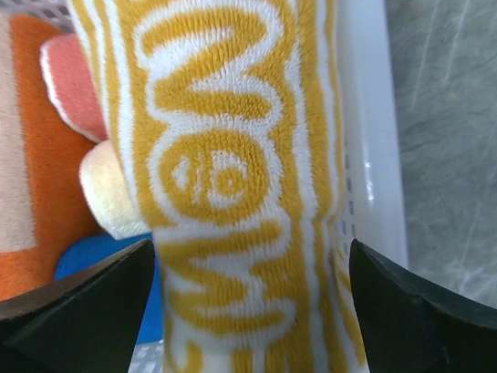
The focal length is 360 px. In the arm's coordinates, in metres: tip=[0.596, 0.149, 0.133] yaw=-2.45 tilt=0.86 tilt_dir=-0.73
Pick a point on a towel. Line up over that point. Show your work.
Towel: pixel (215, 80)
Spot straight below the gripper: (249, 250)
Offset right in the image ~ -0.003 m
Offset up in the image ~ 0.058 m
Image right, in the arm's axes = (cos(yaw), sin(yaw)) = (cos(-2.45), sin(-2.45)) = (-0.770, -0.638)
Image up, in the arm's axes = (-sin(yaw), cos(yaw)) = (0.638, -0.770)
Move = offset right * image right + offset up * image up = -0.003 * (-0.770, -0.638) + 0.058 * (0.638, -0.770) = (0.039, -0.043) m
New position = tip + move = (0.596, 0.149) + (0.039, -0.043) = (0.635, 0.106) m
Length of the move = sqrt(0.039**2 + (-0.043)**2) = 0.058 m
Already lined up (within 0.02 m)? 0.058 >= 0.02, so no
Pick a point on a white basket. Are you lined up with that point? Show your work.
White basket: pixel (374, 217)
Spot straight below the gripper: (249, 250)
Offset right in the image ~ 0.051 m
Offset up in the image ~ 0.013 m
Image right, in the arm's axes = (cos(yaw), sin(yaw)) = (cos(-2.45), sin(-2.45)) = (-0.770, -0.638)
Image up, in the arm's axes = (-sin(yaw), cos(yaw)) = (0.638, -0.770)
Move = offset right * image right + offset up * image up = 0.051 * (-0.770, -0.638) + 0.013 * (0.638, -0.770) = (-0.031, -0.043) m
New position = tip + move = (0.596, 0.149) + (-0.031, -0.043) = (0.565, 0.106) m
Length of the move = sqrt((-0.031)**2 + (-0.043)**2) = 0.053 m
Lined up (within 0.02 m)? 0.053 >= 0.02, so no
